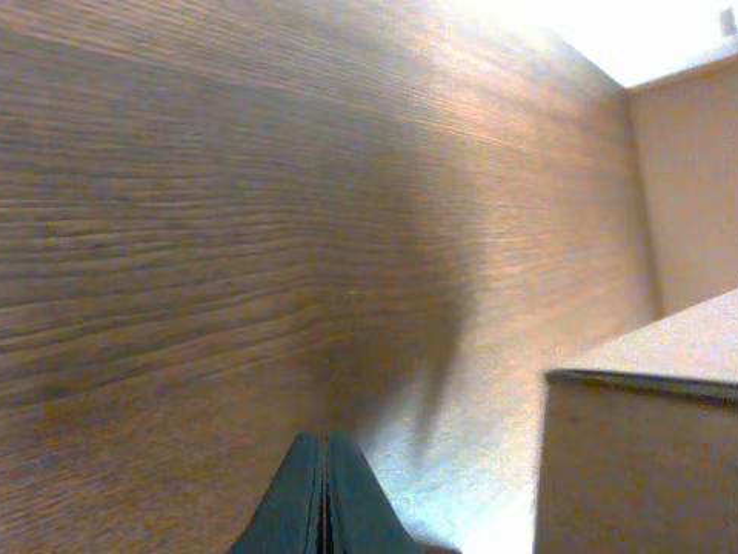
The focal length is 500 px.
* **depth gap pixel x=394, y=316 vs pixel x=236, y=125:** 0.06 m.
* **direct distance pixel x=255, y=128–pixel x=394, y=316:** 0.11 m.
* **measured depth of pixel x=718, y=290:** 0.79 m.
